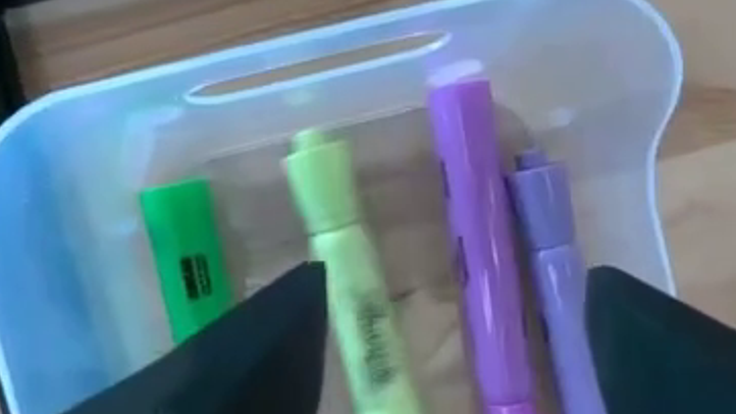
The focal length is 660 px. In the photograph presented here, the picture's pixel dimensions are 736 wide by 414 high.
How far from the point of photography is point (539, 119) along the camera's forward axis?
0.20 m

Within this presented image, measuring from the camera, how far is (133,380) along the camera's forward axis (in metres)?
0.07

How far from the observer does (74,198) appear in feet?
0.66

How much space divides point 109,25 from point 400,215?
4.10 inches

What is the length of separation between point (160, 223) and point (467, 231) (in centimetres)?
8.6

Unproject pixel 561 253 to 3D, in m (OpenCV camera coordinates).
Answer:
(0.056, 0.013, 0.186)

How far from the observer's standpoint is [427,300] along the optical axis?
0.669ft

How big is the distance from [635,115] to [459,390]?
0.332ft

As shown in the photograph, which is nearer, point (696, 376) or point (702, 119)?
point (696, 376)

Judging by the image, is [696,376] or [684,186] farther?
[684,186]

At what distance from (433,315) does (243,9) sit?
0.359 feet

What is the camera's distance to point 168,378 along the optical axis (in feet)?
0.22

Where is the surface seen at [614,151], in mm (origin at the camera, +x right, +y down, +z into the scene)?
(78, -17, 203)

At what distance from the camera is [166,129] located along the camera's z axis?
202mm

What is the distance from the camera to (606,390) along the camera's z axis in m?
0.10

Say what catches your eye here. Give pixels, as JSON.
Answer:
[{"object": "clear bin", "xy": [631, 78]}]

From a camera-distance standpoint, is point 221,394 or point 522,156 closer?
point 221,394

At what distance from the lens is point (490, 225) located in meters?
0.19
